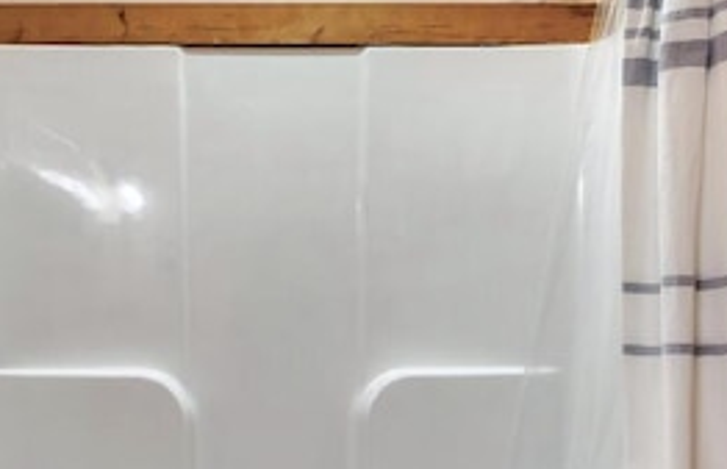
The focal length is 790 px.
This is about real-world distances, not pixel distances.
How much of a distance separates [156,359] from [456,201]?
2.12ft

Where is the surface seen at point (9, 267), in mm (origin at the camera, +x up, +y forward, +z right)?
(-64, 1425, -673)

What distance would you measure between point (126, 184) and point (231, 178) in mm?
201

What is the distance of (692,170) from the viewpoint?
0.98 m

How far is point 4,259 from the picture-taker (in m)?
1.43

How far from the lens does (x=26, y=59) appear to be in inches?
57.8

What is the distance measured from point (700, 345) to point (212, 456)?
0.87 metres

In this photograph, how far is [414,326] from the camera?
60.3 inches

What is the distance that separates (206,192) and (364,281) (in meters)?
0.35

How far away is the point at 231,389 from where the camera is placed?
57.8 inches

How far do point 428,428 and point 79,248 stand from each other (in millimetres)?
745

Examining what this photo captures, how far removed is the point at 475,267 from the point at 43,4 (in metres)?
0.97

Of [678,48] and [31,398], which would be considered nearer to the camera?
[678,48]

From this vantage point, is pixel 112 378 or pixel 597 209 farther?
pixel 112 378

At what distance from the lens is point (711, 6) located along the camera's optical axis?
1.00 meters

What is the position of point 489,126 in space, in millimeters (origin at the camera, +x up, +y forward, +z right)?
(199, 1580, 228)

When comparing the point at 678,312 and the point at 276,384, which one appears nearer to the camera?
the point at 678,312

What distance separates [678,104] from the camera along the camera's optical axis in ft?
3.22

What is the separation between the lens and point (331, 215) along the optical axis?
1.53 meters

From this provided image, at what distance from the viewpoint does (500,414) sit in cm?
153

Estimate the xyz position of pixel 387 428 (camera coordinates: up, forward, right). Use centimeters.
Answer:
(-37, 149, 4)
